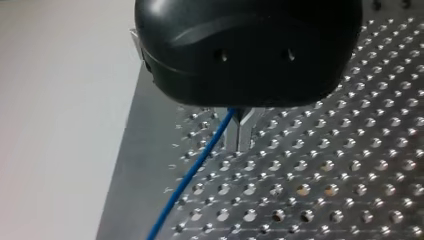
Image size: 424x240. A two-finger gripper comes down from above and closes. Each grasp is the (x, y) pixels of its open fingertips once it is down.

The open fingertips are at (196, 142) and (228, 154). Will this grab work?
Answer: Yes

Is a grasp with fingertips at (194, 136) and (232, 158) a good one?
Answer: Yes

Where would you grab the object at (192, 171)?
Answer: [[158, 226], [217, 137]]

